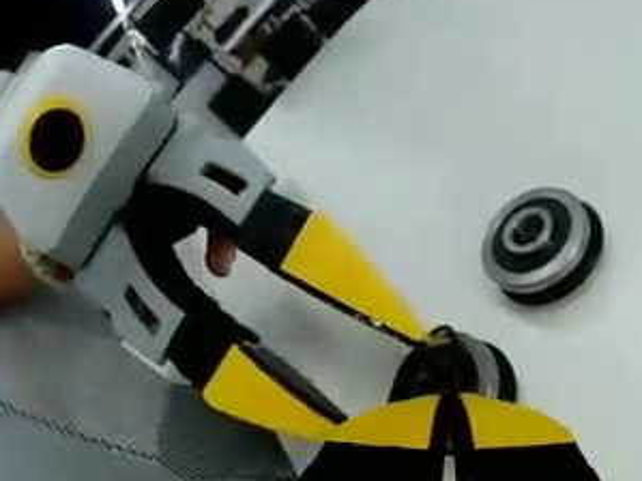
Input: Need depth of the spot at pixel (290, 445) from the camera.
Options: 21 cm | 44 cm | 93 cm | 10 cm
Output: 21 cm
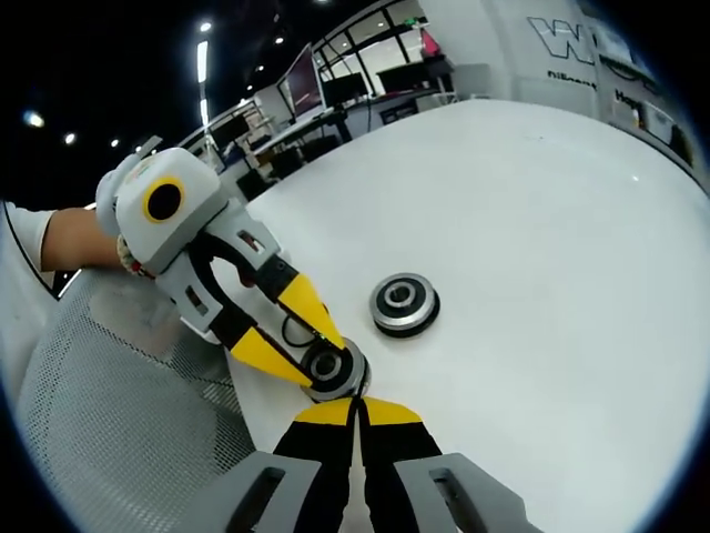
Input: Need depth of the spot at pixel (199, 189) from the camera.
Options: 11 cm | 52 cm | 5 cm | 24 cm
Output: 11 cm
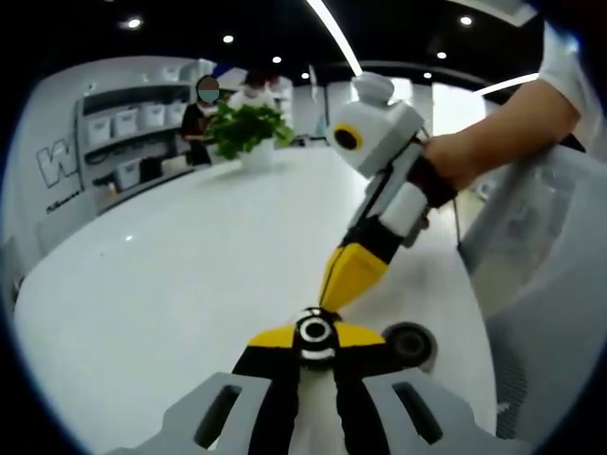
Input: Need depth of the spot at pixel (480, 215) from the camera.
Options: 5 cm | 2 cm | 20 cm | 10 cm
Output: 20 cm
